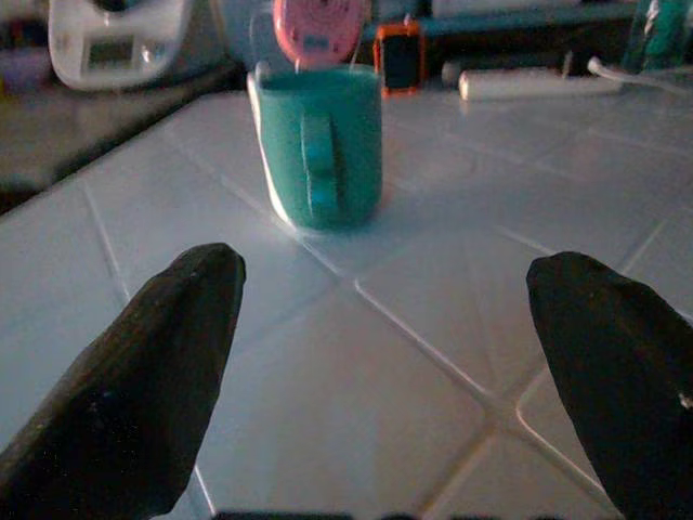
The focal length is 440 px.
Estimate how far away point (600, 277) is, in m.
0.081
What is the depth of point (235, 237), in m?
0.293
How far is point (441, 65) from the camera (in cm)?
61.9
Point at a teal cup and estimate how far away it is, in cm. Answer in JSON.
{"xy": [318, 124], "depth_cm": 23.8}
